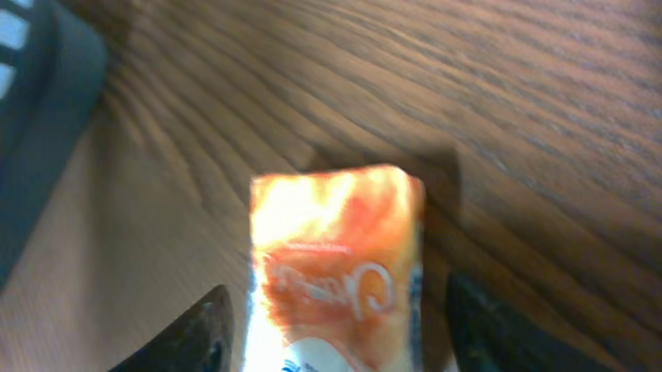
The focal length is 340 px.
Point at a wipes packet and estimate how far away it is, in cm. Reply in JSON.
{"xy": [334, 323], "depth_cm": 8.9}
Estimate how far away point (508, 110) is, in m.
0.11
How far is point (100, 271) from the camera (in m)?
0.20
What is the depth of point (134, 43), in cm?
21.8
